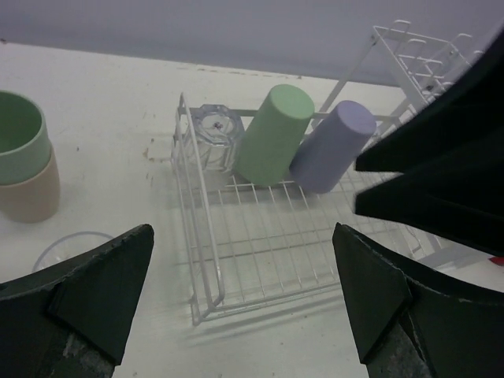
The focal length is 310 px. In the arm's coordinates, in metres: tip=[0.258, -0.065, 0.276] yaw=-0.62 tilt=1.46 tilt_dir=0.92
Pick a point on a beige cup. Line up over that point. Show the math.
Beige cup: at (30, 201)
Spot straight below the gripper: (179, 337)
Gap right in the picture ~ -0.177 m
Gap up in the picture ~ 0.111 m
Picture right, in the arm's axes = (cos(yaw), sin(yaw)) = (cos(-0.62), sin(-0.62)) = (0.814, -0.581)
Picture up, in the arm's axes = (-sin(yaw), cos(yaw)) = (0.581, 0.814)
Move = gap right * picture right + gap up * picture up = -0.177 * (0.814, -0.581) + 0.111 * (0.581, 0.814) = (-0.080, 0.193) m
New position = tip + move = (0.258, -0.065) + (-0.080, 0.193) = (0.178, 0.128) m
Length of the move = sqrt((-0.080)**2 + 0.193**2) = 0.209 m
Lined up already (within 0.02 m)? 0.209 >= 0.02, so no
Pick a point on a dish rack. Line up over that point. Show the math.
Dish rack: at (261, 252)
Spot straight below the gripper: (179, 337)
Gap right in the picture ~ 0.102 m
Gap up in the picture ~ 0.120 m
Picture right, in the arm's axes = (cos(yaw), sin(yaw)) = (cos(-0.62), sin(-0.62)) = (0.814, -0.581)
Picture up, in the arm's axes = (-sin(yaw), cos(yaw)) = (0.581, 0.814)
Move = gap right * picture right + gap up * picture up = 0.102 * (0.814, -0.581) + 0.120 * (0.581, 0.814) = (0.153, 0.038) m
New position = tip + move = (0.258, -0.065) + (0.153, 0.038) = (0.411, -0.027) m
Length of the move = sqrt(0.153**2 + 0.038**2) = 0.158 m
Lined up already (within 0.02 m)? 0.158 >= 0.02, so no
